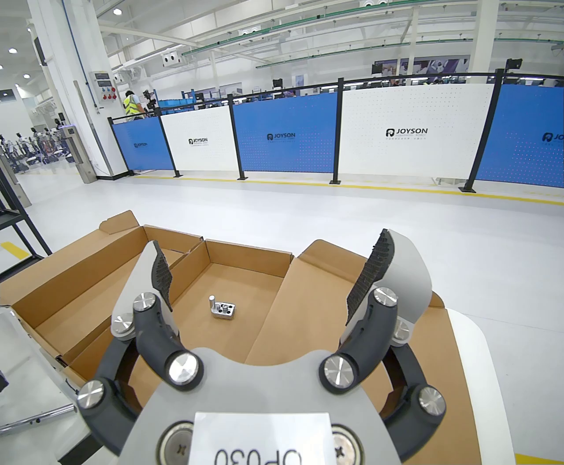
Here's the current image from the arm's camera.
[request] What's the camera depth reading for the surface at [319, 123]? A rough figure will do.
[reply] 2.2m.
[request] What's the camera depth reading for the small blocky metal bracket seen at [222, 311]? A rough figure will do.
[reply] 0.4m.
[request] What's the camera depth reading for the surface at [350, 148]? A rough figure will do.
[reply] 2.2m.
